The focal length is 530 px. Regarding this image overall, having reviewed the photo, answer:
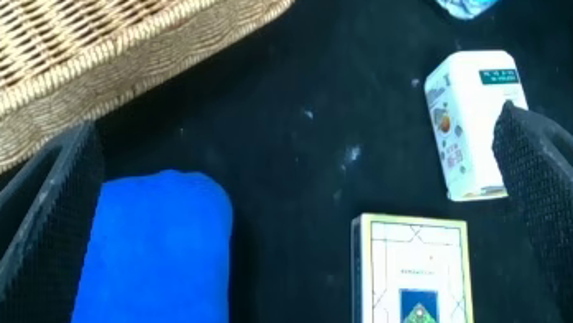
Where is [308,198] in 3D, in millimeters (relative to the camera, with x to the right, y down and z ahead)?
(12, 21, 300)

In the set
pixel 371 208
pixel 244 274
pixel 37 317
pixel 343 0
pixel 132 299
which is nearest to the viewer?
pixel 37 317

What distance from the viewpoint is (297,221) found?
295 millimetres

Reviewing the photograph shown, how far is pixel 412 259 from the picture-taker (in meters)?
0.285

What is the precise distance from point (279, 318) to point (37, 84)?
164mm

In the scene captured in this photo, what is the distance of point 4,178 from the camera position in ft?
0.884

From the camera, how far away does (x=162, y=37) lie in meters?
0.253

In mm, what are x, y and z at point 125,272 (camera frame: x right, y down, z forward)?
(-67, 46, 219)

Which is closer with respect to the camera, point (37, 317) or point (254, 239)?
point (37, 317)

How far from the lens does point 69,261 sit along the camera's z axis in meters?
0.098

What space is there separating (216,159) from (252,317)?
0.284 feet

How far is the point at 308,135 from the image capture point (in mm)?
312

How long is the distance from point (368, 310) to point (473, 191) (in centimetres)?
8.6

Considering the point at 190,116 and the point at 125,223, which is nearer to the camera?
the point at 125,223

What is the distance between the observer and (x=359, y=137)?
0.318m

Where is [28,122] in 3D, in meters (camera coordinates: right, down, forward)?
(-0.120, -0.018, 0.240)

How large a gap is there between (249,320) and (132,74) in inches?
5.48

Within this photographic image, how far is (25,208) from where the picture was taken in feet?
0.288

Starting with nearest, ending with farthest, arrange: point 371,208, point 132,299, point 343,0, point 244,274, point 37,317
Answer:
point 37,317, point 132,299, point 244,274, point 371,208, point 343,0

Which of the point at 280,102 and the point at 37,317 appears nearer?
the point at 37,317

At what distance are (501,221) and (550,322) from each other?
0.061m

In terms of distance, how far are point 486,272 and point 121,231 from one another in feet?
0.677

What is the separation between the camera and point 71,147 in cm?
10.1
